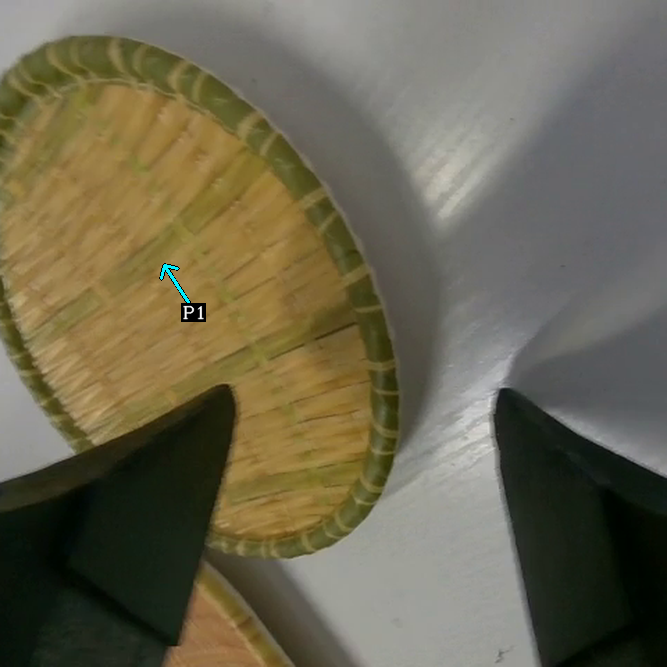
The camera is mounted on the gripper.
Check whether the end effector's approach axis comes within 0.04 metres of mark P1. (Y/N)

N

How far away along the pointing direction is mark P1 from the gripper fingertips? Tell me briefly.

0.045 metres forward.

